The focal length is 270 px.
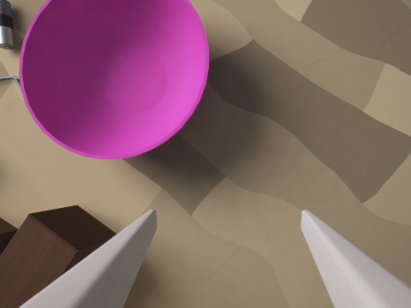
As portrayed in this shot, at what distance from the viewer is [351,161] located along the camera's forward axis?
25.0 centimetres

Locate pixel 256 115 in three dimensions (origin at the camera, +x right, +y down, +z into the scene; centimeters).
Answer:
(5.1, -3.9, 26.8)

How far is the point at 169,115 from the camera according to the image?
27.1cm

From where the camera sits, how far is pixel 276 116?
265 millimetres

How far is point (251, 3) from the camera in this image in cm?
27.7

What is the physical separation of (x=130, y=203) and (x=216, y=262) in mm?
103

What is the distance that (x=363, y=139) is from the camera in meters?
0.25

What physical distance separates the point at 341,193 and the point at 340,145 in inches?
1.80

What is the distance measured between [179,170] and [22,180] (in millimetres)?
166

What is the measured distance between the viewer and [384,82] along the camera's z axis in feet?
0.82

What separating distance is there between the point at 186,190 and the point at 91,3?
198mm

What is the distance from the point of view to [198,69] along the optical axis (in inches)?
10.01

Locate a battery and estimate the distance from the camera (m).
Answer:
(4, 24), 0.305 m

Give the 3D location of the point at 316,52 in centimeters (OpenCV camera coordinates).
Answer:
(11.0, -10.1, 26.3)

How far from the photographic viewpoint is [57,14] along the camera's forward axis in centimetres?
26.2

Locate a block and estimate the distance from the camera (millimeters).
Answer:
(40,256), 224 millimeters

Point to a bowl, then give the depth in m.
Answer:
(113,73), 0.291 m
